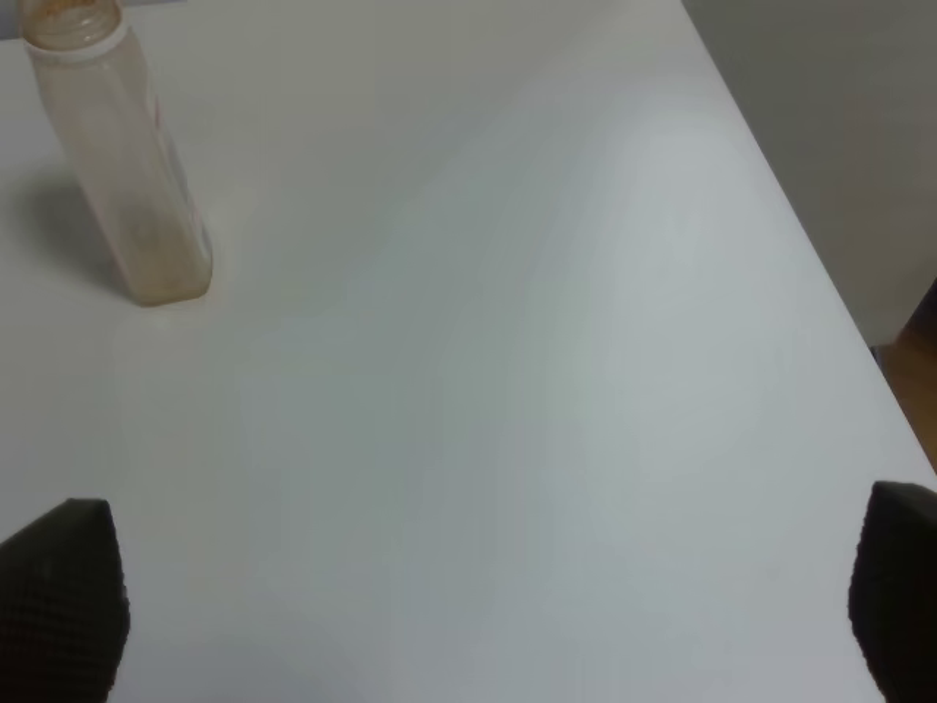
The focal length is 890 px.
how far left-right is the bottle @ (95,88) relative to the hand
A. right: 14.6 cm B. left: 14.6 cm
=> B
Tell me whether the hand should shift up or down, as the wrist camera sees it, to point at the bottle @ (95,88).
A. down B. up
=> B
find the forward offset of the bottle @ (95,88) from the fingertips along the tool axis
A. 12.6 cm B. 18.9 cm C. 42.6 cm D. 28.4 cm
=> D
